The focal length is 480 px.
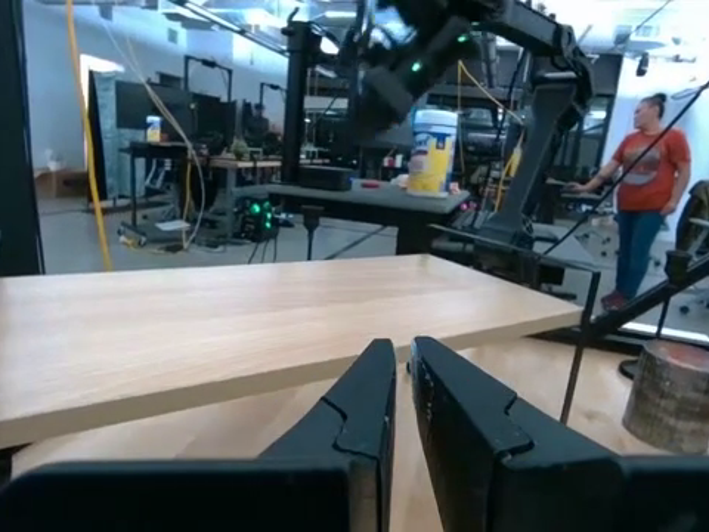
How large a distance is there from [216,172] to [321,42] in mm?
4072

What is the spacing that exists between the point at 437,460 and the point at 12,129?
2902 millimetres

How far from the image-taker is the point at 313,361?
250mm

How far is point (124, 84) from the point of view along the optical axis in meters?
4.61

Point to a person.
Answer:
[646,164]

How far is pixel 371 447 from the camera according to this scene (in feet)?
0.20

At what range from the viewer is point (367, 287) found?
1.289ft

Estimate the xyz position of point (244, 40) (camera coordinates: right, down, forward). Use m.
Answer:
(-1.153, -2.355, 5.003)

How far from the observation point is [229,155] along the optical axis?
506.8cm

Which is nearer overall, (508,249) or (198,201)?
(508,249)

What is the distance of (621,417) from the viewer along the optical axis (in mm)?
517

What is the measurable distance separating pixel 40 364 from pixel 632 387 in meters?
0.52

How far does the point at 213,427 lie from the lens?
43.1 cm

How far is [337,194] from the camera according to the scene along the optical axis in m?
1.21

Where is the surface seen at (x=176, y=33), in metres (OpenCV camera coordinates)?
(-1.807, -2.359, 4.841)

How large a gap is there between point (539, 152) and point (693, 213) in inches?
177.09

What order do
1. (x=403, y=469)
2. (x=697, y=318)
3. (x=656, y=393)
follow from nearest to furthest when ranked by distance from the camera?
(x=403, y=469), (x=656, y=393), (x=697, y=318)

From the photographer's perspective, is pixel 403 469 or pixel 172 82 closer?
pixel 403 469
